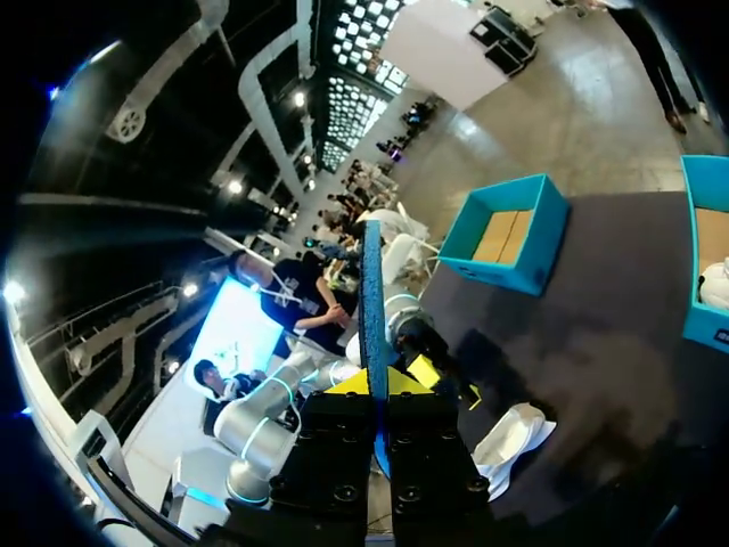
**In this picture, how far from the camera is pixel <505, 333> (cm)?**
57.3 cm.

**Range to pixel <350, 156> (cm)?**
663.1 cm from the camera.

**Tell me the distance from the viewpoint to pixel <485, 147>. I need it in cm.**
I'd estimate 295.1 cm.

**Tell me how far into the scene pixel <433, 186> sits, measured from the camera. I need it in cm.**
It's 412.0 cm away.

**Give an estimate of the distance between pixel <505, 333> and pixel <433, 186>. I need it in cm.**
Looks like 406.3 cm.

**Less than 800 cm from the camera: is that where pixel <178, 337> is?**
Yes.

